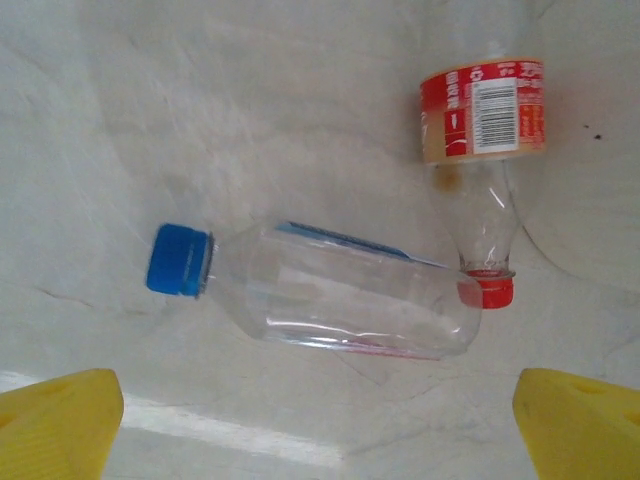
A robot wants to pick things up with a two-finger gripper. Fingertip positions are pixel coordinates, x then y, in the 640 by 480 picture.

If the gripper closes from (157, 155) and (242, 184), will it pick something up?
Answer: No

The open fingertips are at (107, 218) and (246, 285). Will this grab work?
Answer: No

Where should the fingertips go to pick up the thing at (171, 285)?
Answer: [[128, 244], [228, 264]]

